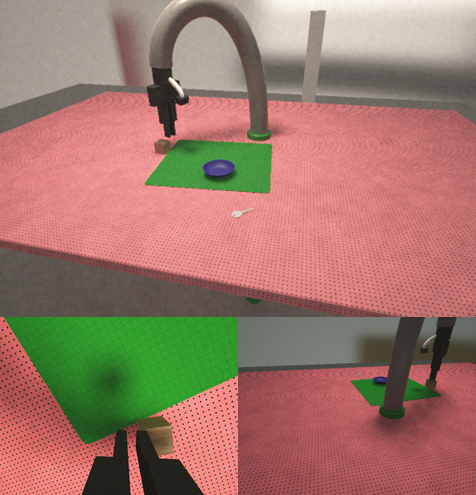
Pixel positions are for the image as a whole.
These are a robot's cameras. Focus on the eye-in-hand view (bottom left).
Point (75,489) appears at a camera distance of 0.211 m.
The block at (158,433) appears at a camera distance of 0.139 m.
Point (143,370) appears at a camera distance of 0.160 m.
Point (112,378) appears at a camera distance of 0.164 m.
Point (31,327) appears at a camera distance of 0.154 m.
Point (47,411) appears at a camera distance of 0.181 m.
